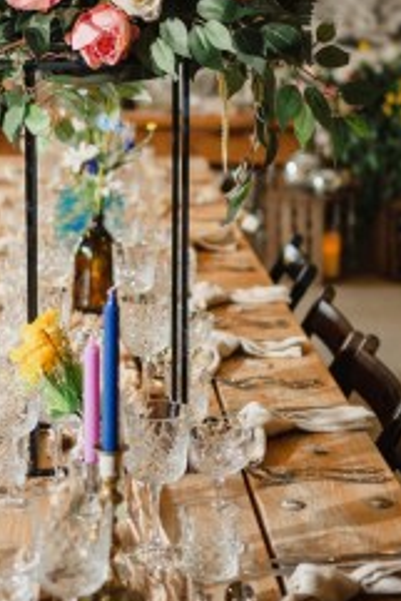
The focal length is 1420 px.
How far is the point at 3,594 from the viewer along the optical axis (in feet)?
5.74

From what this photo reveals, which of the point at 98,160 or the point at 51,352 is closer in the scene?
the point at 51,352

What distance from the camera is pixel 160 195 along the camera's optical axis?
5027mm

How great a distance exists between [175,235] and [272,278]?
2.00 m

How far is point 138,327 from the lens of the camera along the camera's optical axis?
9.55ft

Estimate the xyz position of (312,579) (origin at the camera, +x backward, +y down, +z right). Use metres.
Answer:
(-1.94, 0.37, 0.15)

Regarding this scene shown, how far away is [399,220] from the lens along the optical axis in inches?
275

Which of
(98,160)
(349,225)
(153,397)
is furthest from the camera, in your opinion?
(349,225)

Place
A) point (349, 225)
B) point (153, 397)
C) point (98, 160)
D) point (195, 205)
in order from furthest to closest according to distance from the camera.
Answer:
point (349, 225) → point (195, 205) → point (98, 160) → point (153, 397)

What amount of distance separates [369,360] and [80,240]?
0.73 m

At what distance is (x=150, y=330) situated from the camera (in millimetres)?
2917

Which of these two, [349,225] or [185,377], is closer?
[185,377]

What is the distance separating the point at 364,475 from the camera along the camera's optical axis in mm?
2461

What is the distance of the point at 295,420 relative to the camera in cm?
270

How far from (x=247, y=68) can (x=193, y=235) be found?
2249 mm

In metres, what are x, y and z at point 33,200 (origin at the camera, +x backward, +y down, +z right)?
(-2.38, -0.17, -0.28)

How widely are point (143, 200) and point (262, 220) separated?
254 centimetres

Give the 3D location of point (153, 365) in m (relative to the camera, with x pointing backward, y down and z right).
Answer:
(-2.87, 0.13, -0.10)

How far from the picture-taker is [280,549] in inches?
83.8

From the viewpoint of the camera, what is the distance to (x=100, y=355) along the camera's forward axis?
205 centimetres

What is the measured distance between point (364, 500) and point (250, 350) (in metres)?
0.89

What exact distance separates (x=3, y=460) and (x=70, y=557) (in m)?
0.46
